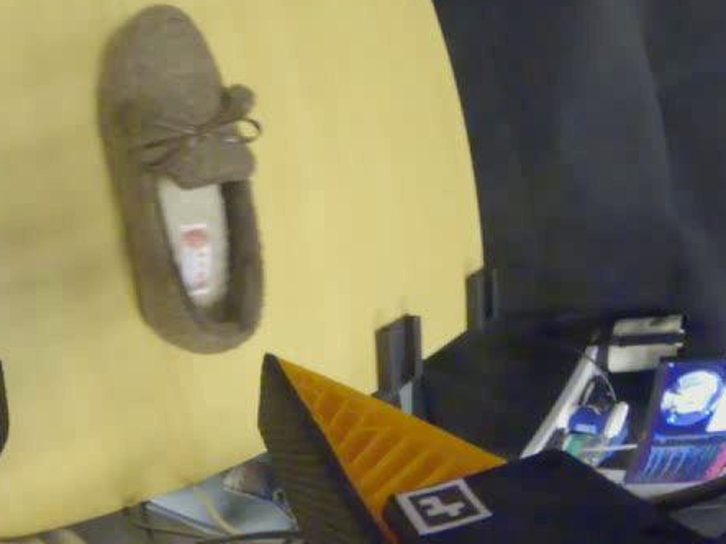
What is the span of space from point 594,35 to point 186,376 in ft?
3.23

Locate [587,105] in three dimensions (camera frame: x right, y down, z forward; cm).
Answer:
(48.1, -33.5, 97.9)

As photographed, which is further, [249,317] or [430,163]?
[430,163]

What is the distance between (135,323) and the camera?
328 millimetres

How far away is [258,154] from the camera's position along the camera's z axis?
397 mm

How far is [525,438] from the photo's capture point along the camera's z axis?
138.7 cm

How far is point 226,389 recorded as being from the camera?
1.290 feet

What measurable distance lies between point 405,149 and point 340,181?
11.2 centimetres

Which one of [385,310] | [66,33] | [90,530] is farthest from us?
[385,310]

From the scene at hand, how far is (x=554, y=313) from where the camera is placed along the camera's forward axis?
1258 millimetres

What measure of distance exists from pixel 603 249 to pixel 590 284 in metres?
0.10

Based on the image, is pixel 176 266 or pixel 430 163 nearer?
pixel 176 266

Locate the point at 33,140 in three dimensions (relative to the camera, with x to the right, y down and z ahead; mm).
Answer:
(-193, -87, 265)

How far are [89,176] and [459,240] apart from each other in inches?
17.47

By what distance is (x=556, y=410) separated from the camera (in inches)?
41.99

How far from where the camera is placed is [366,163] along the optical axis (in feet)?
1.63

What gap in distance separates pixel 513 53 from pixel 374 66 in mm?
635

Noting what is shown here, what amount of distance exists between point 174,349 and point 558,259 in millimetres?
1022

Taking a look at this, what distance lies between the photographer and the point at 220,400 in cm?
39.0

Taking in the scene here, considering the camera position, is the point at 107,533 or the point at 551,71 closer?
the point at 107,533

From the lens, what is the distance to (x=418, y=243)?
0.57m

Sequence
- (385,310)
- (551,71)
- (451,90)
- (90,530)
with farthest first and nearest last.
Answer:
(551,71) > (451,90) > (385,310) > (90,530)

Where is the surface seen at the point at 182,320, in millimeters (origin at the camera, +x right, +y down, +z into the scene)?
(-96, 32, 281)
